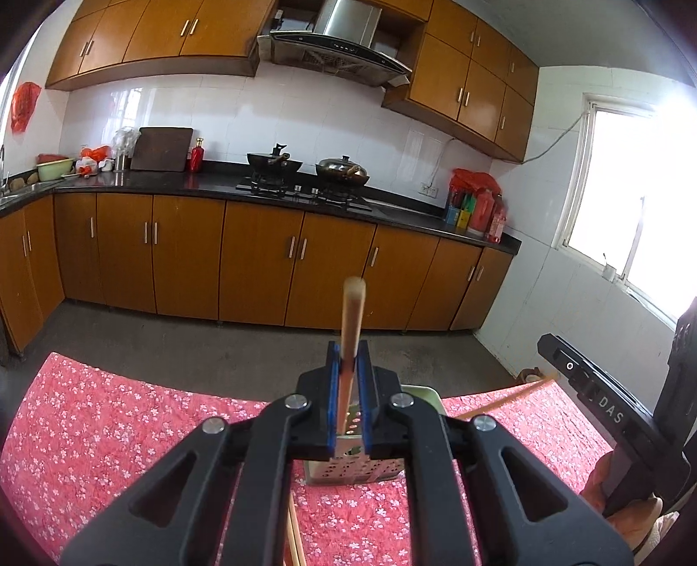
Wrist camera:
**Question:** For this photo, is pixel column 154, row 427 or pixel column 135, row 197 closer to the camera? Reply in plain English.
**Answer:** That would be pixel column 154, row 427.

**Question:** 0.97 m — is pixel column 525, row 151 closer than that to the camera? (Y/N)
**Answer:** N

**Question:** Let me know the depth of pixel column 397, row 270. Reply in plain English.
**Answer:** Roughly 1.52 m.

